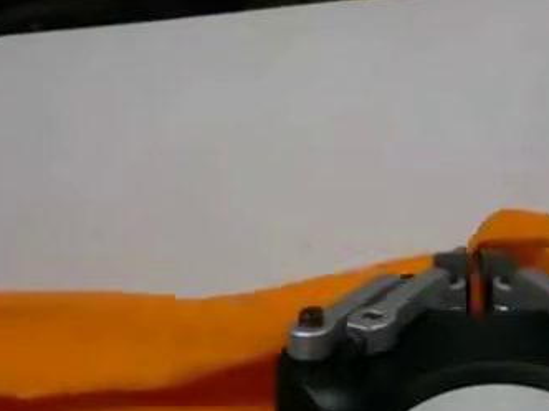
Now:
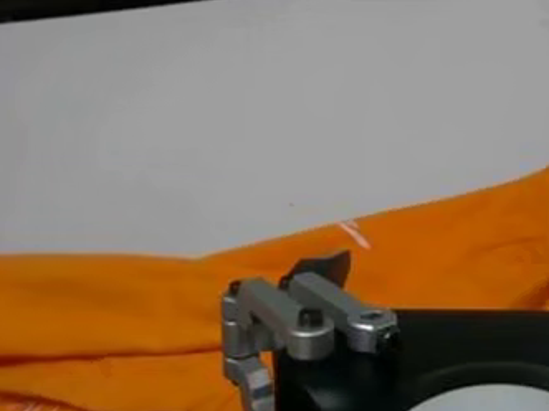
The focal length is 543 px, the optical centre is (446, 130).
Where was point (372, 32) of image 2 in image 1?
[396, 52]
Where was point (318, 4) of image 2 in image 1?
[340, 20]
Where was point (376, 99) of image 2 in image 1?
[399, 127]
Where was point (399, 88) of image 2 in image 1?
[423, 115]
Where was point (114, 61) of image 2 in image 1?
[131, 77]
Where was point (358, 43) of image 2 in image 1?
[380, 65]
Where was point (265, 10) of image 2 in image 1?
[285, 26]
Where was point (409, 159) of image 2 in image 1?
[433, 196]
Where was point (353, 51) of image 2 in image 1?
[375, 74]
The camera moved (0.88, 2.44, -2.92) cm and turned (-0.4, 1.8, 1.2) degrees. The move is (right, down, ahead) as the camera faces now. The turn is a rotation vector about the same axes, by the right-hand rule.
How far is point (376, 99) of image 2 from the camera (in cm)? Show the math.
In image 1: (399, 127)
Lens distortion: small
Corrected for the turn = (399, 127) rotated by (0.4, -1.8, -1.2) degrees = (382, 124)
Parallax in y = 124 - 99 = 25 px
Pixels from centre = 124 - 130 = -6 px
Depth = (focal length * move down - pixels from centre * move ahead) / parallax = (543 * 2.44 - (-6) * (-2.92)) / 25 = (1324.92 - 17.52) / 25 = 1307.4 / 25 = 52.3 cm
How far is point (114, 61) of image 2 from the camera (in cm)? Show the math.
In image 1: (131, 77)
Lens distortion: small
Corrected for the turn = (131, 77) rotated by (0.4, -1.8, -1.2) degrees = (106, 79)
Parallax in y = 79 - 61 = 18 px
Pixels from centre = 79 - 130 = -51 px
Depth = (focal length * move down - pixels from centre * move ahead) / parallax = (543 * 2.44 - (-51) * (-2.92)) / 18 = (1324.92 - 148.92) / 18 = 1176 / 18 = 65.3 cm
